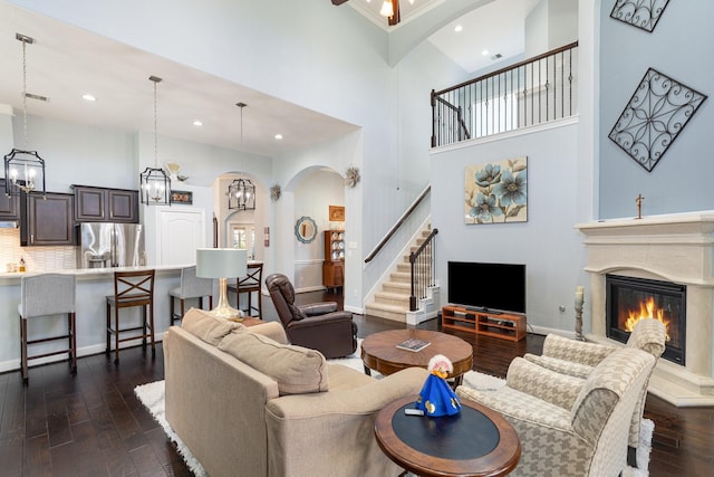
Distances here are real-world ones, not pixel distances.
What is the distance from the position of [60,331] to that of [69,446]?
222 centimetres

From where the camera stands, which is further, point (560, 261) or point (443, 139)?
point (443, 139)

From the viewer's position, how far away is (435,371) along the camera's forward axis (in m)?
1.54

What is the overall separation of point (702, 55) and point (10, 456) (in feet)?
21.4

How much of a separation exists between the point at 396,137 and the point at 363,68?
1569mm

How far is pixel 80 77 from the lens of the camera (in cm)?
448

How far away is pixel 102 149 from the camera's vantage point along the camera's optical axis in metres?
6.41

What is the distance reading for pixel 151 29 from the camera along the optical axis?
3.95 m

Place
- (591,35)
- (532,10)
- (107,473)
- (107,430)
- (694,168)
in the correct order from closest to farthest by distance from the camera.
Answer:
(107,473) → (107,430) → (694,168) → (591,35) → (532,10)

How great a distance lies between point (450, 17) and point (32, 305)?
293 inches

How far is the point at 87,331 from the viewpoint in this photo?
4.34 metres

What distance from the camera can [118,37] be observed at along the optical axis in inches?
145

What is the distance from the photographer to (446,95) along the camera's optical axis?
9.39 m

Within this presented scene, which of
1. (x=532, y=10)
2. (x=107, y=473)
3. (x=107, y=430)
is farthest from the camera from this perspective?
(x=532, y=10)

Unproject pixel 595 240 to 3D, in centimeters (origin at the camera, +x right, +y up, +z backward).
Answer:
(291, -3, -422)

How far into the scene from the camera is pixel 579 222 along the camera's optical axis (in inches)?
181

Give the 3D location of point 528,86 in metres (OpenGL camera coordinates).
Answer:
(3.48, 3.08, -7.02)

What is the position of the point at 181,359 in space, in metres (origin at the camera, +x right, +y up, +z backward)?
(-1.19, -0.82, -2.34)

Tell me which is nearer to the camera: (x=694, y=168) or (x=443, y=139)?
(x=694, y=168)

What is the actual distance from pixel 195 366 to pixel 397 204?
19.7 ft

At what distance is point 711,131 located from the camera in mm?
3170

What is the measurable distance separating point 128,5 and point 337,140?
13.2 feet

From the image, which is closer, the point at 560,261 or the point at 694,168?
the point at 694,168
